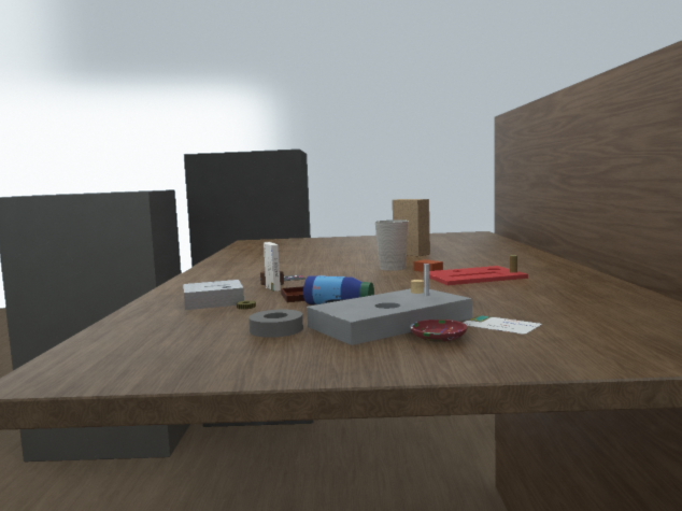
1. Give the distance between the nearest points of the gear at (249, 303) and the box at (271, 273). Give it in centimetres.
Around 10cm.
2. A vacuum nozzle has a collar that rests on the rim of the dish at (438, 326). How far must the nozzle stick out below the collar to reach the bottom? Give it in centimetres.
Around 1cm.
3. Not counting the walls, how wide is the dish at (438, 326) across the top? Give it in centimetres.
Around 6cm.
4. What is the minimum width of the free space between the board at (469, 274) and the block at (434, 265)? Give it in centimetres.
Around 2cm.
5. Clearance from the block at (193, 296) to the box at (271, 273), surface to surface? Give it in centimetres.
Around 6cm.
